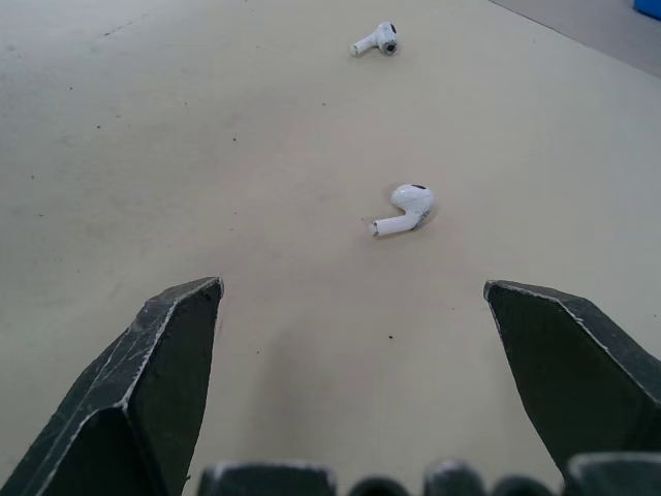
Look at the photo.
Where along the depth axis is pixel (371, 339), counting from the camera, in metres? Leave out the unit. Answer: 0.13
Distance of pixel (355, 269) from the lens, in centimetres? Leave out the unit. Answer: 15
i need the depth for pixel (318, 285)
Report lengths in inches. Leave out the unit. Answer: 6
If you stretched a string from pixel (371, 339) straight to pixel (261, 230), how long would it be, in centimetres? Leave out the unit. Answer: 6
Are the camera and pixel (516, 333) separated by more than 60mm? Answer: Yes.
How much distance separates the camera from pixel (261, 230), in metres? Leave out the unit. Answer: 0.15
